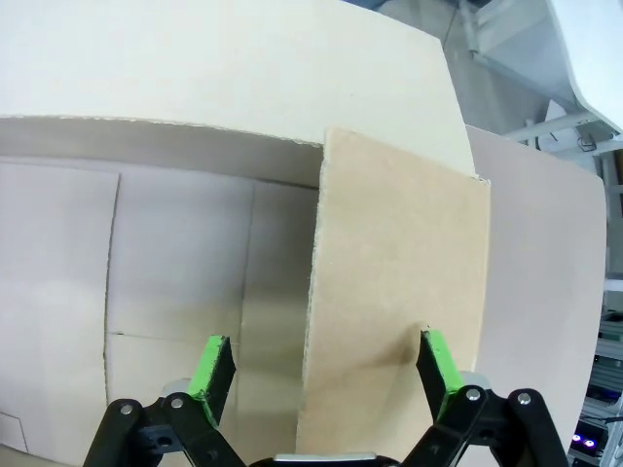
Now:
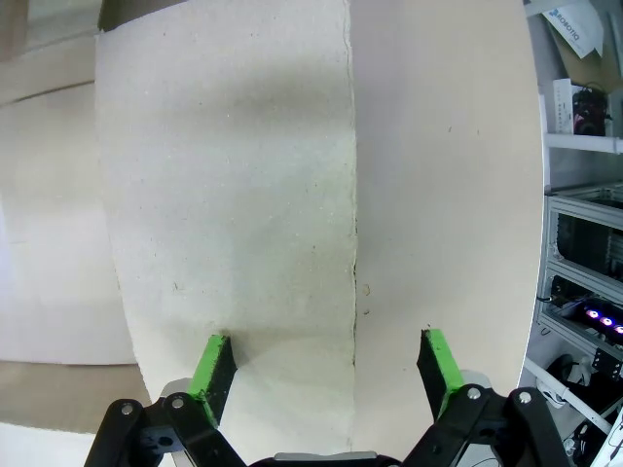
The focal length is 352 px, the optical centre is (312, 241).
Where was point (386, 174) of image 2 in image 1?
[539, 324]
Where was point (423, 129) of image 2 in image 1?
[558, 293]
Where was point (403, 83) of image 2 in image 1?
[555, 260]
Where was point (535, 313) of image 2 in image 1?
hidden
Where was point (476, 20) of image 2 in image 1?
[587, 214]
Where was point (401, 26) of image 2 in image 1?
[558, 218]
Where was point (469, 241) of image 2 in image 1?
[564, 370]
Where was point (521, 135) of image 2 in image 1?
[596, 295]
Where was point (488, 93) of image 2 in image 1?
[586, 267]
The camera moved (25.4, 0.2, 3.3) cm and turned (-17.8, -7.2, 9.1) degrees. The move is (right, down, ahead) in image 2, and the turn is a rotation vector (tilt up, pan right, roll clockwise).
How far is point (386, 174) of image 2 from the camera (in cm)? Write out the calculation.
Match in image 1: (539, 324)
Lens distortion: too large to triangulate
Estimated depth ≈ 28.7 cm
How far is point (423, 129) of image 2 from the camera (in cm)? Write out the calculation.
Match in image 1: (558, 293)
Lens distortion: too large to triangulate
Estimated depth ≈ 28.3 cm
